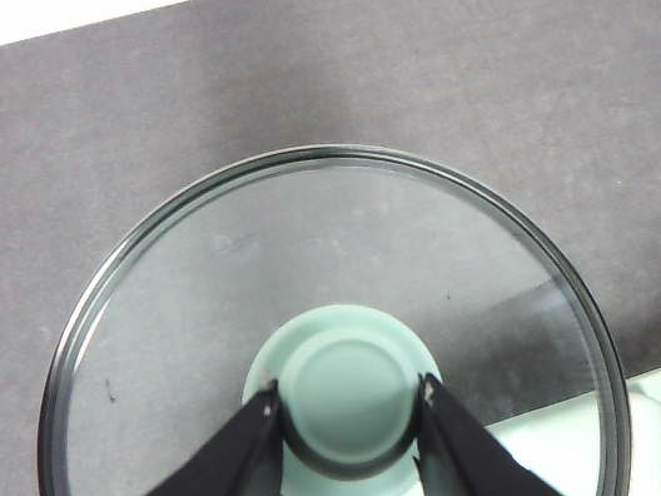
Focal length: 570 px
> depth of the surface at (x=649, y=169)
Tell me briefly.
Looking through the camera, the surface at (x=649, y=169) is about 42.0 centimetres away.
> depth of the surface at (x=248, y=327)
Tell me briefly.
Looking through the camera, the surface at (x=248, y=327) is about 38.4 centimetres away.
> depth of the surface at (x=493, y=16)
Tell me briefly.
Looking through the camera, the surface at (x=493, y=16) is about 46.6 centimetres away.
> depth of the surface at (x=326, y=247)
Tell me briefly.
Looking through the camera, the surface at (x=326, y=247) is about 39.9 centimetres away.
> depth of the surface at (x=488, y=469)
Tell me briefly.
Looking through the camera, the surface at (x=488, y=469) is about 8.2 centimetres away.
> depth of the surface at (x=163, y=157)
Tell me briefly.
Looking through the camera, the surface at (x=163, y=157) is about 42.4 centimetres away.
